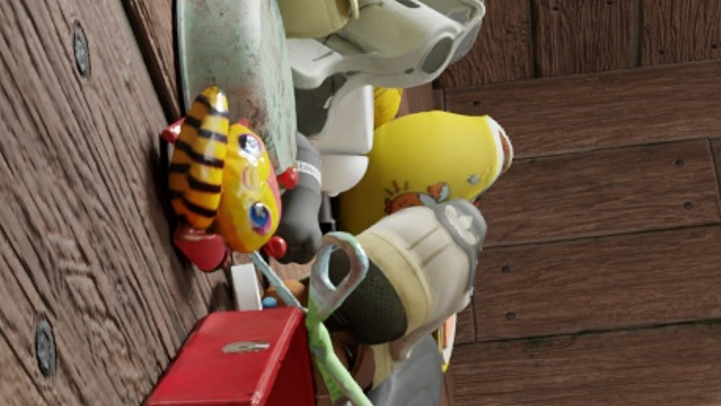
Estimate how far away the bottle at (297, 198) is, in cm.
94.4
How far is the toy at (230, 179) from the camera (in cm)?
68.8
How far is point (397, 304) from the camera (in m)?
0.906
